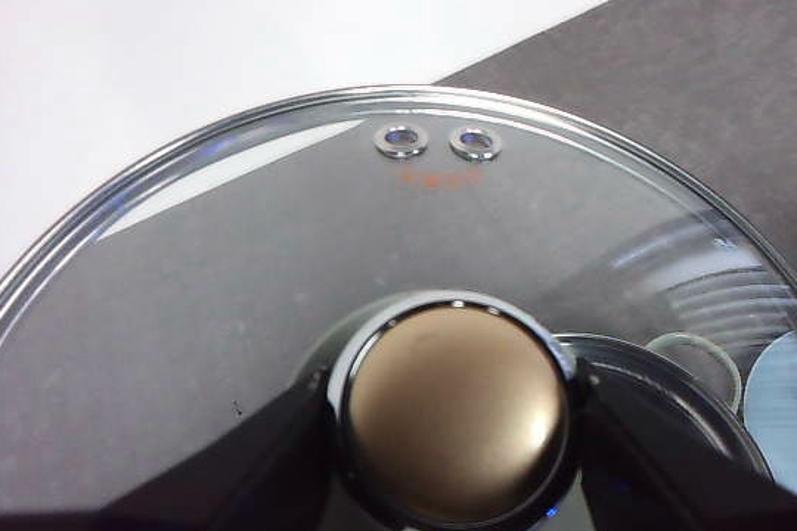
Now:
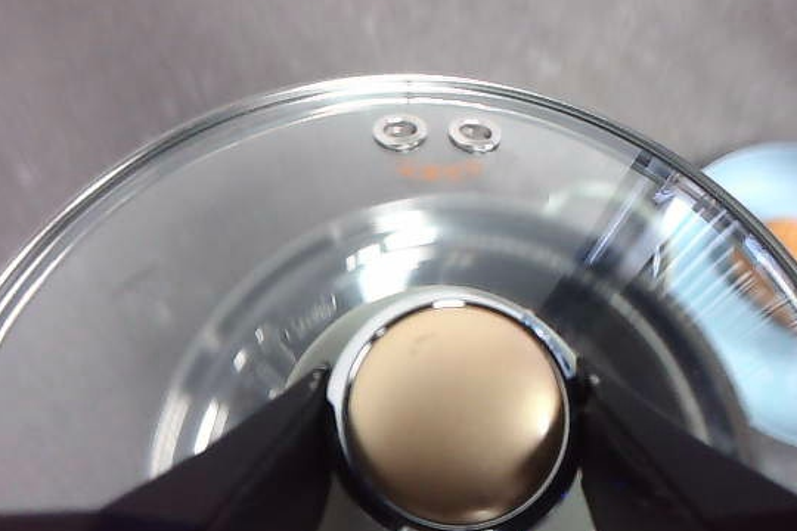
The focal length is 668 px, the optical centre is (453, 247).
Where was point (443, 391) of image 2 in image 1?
moved
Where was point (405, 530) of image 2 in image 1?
moved
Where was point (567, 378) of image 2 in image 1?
on the gripper
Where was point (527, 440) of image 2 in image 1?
moved
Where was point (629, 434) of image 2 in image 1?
on the gripper
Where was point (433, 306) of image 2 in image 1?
moved
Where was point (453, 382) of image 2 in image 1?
moved
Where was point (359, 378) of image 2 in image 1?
moved
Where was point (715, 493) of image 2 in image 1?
on the gripper
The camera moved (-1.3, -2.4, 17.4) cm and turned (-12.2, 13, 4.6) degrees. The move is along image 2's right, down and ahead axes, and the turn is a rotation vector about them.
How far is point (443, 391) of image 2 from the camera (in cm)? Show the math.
Match in image 1: it moved, so can't triangulate
Estimated depth ≈ 10.8 cm
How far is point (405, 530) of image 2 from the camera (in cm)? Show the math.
Match in image 1: it moved, so can't triangulate
Estimated depth ≈ 10.2 cm
